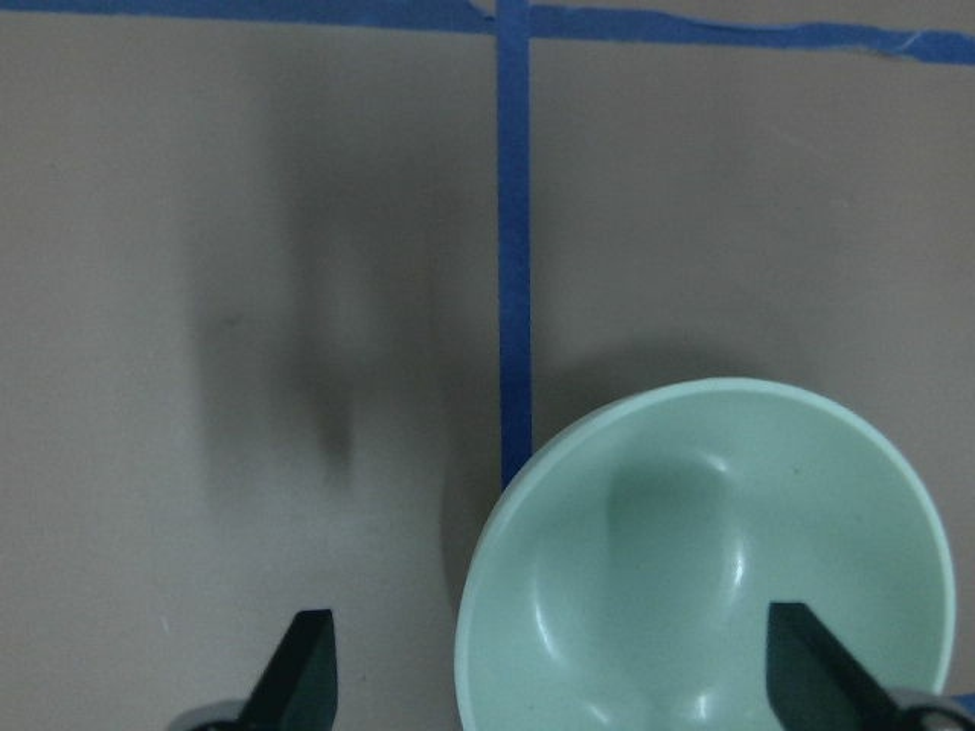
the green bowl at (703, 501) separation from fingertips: 80mm
